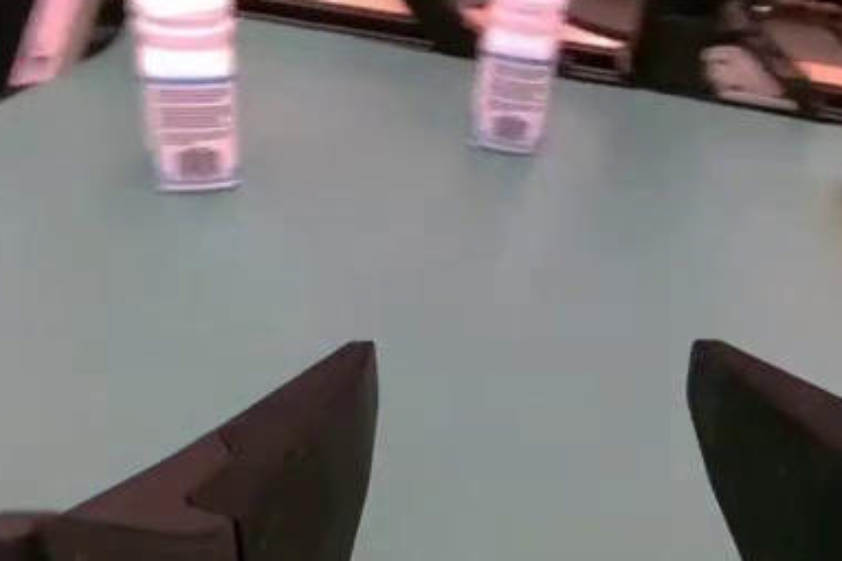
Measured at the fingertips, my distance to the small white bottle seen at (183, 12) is 247 millimeters.
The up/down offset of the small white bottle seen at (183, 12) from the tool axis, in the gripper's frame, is 44 millimeters up.
